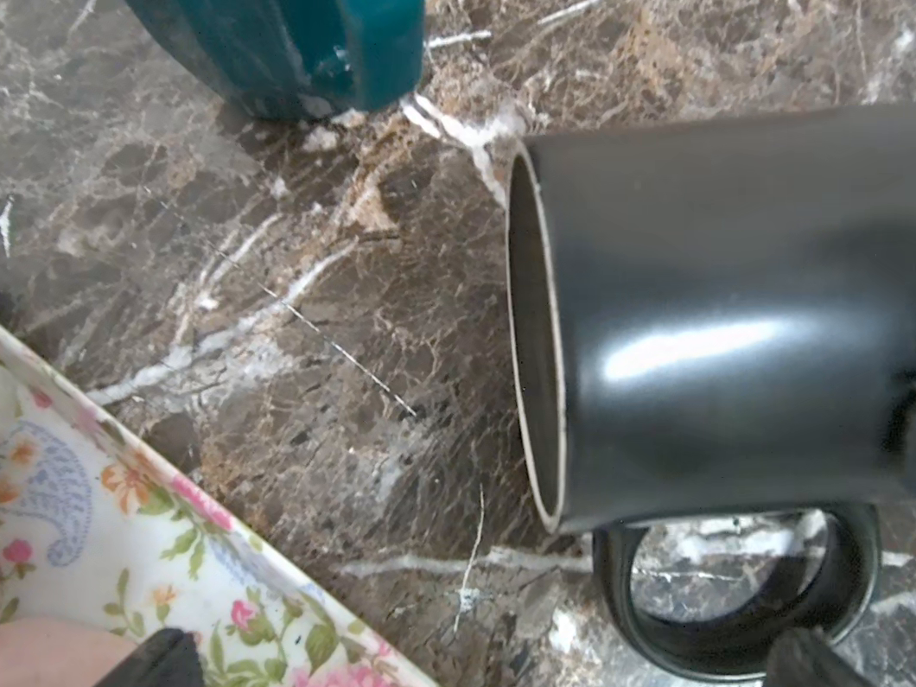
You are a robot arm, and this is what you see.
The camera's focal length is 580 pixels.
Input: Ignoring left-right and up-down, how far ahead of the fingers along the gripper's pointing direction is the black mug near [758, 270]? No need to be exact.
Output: About 25 mm
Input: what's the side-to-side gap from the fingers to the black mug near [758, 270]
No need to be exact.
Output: 44 mm to the right
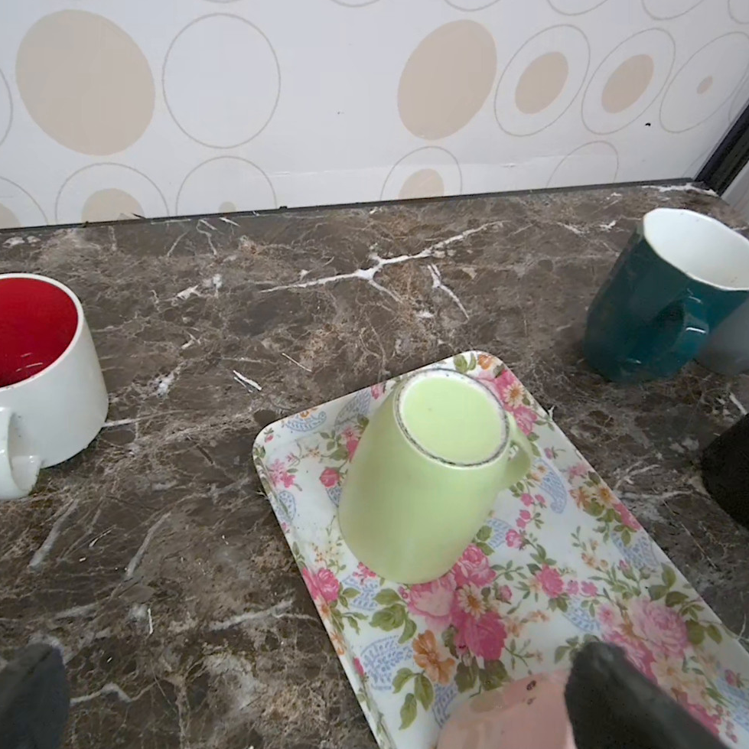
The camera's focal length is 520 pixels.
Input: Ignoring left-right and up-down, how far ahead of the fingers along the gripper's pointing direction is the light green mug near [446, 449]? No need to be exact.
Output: About 138 mm
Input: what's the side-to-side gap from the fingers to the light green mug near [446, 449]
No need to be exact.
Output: 61 mm to the right
